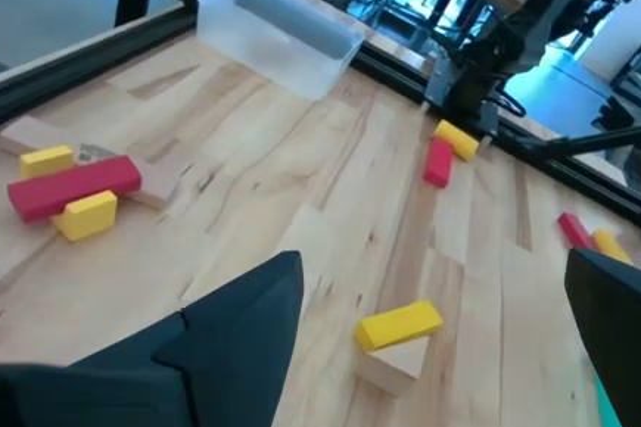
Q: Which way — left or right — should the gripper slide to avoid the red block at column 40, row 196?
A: right
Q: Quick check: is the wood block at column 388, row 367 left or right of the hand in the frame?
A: left
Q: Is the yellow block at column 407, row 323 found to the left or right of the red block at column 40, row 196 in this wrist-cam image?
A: right
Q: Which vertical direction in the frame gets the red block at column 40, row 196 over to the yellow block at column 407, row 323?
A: down
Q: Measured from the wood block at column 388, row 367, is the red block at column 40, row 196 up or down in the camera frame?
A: up
